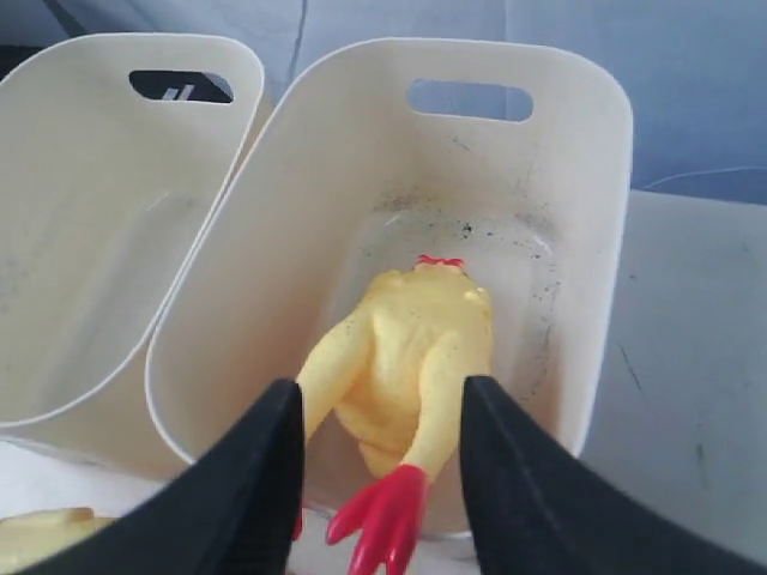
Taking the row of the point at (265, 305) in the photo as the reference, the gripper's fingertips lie below it.
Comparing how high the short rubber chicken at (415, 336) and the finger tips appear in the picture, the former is higher.
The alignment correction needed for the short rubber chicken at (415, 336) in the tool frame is 18 mm to the right and 60 mm down.
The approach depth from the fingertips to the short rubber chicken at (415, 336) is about 152 mm.
